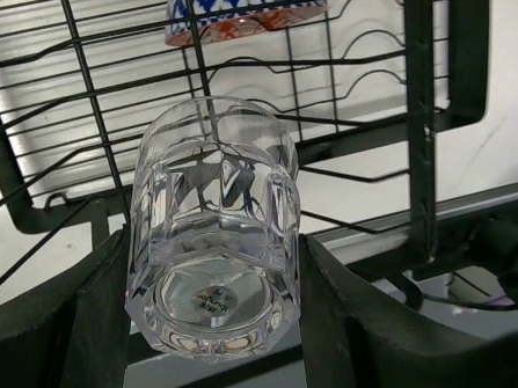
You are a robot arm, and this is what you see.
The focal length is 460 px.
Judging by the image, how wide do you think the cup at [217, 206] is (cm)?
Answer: Around 4.8 centimetres.
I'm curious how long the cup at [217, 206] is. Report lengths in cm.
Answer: Around 8.6 centimetres.
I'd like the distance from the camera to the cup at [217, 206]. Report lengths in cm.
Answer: Around 12.4 centimetres.
